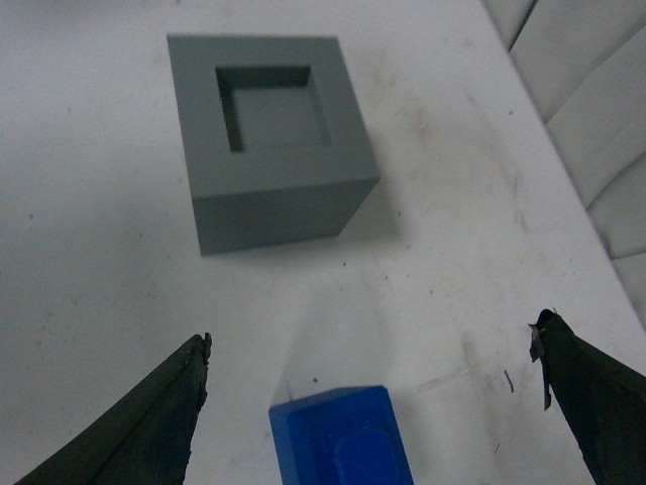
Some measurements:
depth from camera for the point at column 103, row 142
About 254 millimeters.
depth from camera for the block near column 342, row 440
About 148 millimeters.
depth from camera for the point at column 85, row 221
About 234 millimeters.
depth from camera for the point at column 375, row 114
About 318 millimeters.
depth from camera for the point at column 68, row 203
About 235 millimeters.
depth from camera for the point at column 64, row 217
About 232 millimeters.
